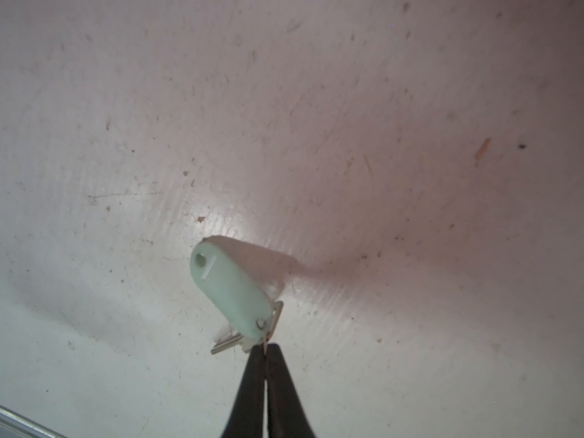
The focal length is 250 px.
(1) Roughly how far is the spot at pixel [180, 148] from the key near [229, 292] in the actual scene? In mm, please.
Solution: It's about 62 millimeters.
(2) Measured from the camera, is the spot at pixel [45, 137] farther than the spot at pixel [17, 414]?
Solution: Nope.
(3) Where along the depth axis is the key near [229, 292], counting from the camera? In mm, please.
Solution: The depth is 106 millimeters.
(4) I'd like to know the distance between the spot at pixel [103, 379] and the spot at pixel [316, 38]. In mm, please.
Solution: Approximately 218 millimeters.
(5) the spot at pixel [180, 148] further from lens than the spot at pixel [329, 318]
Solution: Nope.
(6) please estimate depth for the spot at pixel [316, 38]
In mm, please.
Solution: The camera is 86 millimeters from the spot at pixel [316, 38].
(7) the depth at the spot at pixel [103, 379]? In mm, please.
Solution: Somewhere near 150 millimeters.
